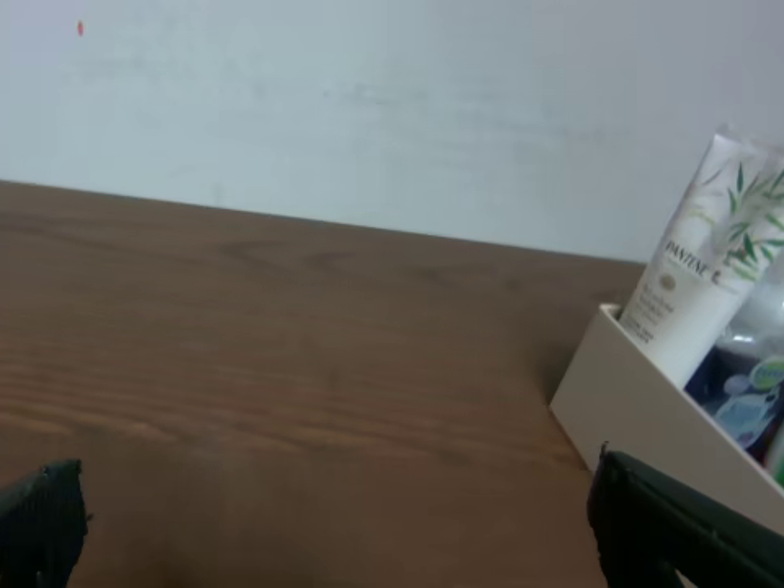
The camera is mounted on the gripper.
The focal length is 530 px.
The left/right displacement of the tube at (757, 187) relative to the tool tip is 216 millimeters right.
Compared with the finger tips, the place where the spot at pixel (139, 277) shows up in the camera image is higher.
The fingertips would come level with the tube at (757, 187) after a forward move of 191 millimeters.
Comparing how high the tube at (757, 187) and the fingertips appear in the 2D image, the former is higher.
